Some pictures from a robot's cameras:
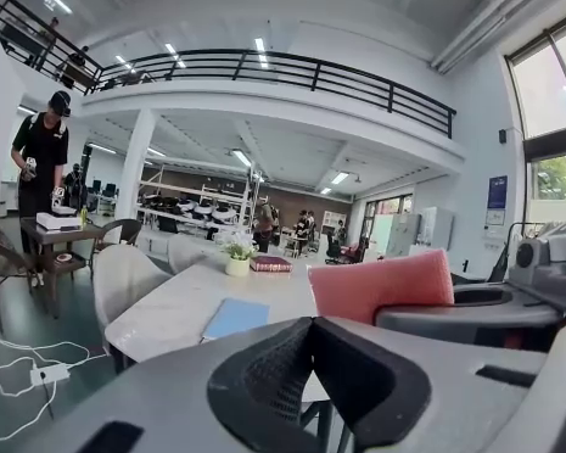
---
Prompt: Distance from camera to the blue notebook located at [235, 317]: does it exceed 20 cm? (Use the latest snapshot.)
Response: yes

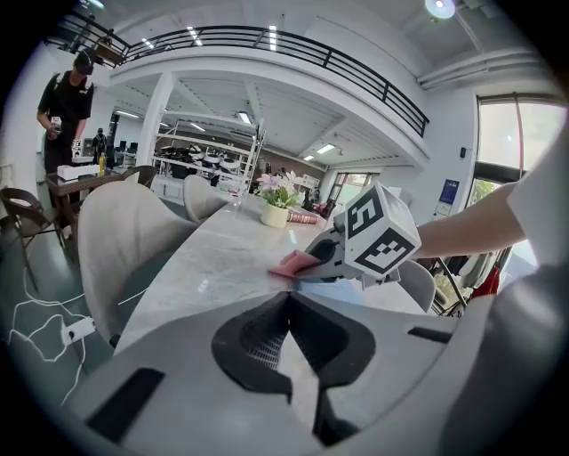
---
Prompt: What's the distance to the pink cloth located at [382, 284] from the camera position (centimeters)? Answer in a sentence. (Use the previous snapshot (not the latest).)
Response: The camera is separated from the pink cloth located at [382, 284] by 10 cm.

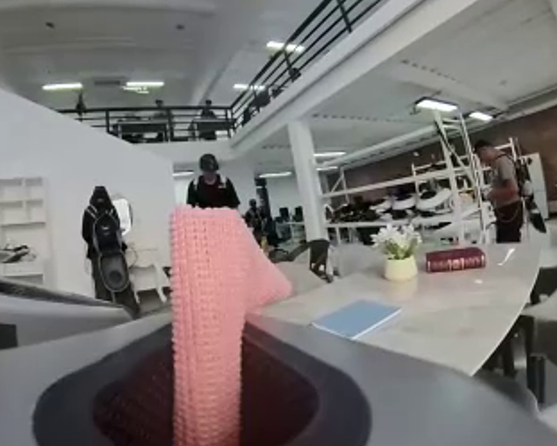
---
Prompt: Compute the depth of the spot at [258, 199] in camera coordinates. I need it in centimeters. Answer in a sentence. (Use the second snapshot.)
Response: The spot at [258, 199] has a depth from the camera of 89 cm.

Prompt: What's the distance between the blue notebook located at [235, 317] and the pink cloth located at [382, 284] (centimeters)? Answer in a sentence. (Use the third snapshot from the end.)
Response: A string stretched from the blue notebook located at [235, 317] to the pink cloth located at [382, 284] would measure 51 cm.

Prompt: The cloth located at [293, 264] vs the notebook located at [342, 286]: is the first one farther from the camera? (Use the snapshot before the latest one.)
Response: no

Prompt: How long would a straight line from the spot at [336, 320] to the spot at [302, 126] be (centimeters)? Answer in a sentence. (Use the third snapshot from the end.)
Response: Between the spot at [336, 320] and the spot at [302, 126], the distance is 281 cm.

